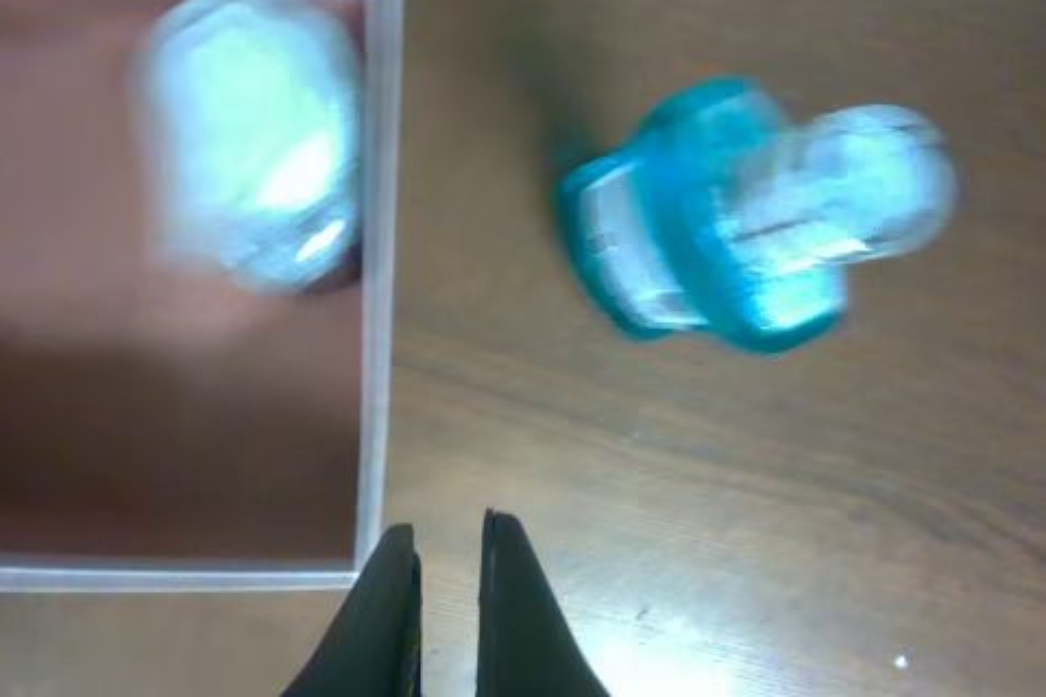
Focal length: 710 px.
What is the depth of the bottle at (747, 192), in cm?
18.8
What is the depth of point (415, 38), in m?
0.311
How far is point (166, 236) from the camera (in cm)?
30.4
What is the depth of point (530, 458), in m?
0.312
